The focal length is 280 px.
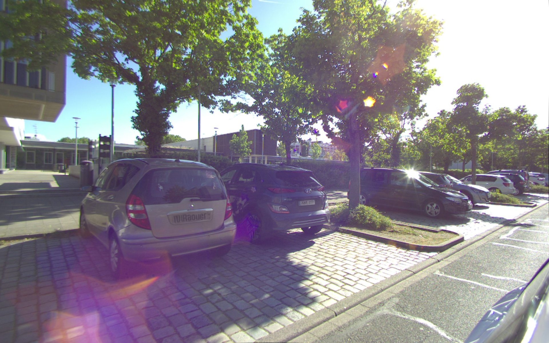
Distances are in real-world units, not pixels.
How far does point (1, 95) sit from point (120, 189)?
17715 mm

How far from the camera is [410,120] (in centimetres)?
2921

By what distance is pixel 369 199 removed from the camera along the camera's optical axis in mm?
11169

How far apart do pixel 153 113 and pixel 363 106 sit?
8.96 metres

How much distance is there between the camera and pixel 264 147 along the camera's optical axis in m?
54.2

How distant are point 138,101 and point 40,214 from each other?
6.63 meters

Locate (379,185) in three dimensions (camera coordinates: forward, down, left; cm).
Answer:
(1075, 63, -411)

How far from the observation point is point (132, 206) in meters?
3.67

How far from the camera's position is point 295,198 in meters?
5.43

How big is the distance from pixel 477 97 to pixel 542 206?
5593 millimetres

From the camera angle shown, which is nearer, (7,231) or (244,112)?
(7,231)

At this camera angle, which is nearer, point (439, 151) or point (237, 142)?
point (439, 151)

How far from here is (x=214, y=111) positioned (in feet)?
57.2

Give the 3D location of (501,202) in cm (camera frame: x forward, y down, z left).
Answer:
(1383, 160, -1124)

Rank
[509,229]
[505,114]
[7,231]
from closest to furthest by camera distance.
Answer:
[7,231]
[509,229]
[505,114]

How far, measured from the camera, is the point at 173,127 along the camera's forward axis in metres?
13.1

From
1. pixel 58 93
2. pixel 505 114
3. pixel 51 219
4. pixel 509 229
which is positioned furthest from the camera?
pixel 58 93

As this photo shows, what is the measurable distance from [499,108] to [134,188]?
61.2 ft

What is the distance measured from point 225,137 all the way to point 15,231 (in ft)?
184

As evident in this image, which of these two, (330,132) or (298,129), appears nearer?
(298,129)

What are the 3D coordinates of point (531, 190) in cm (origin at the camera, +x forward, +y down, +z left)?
(2347, 177, -2154)

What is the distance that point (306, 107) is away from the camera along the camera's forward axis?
29.8ft

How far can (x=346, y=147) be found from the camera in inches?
918
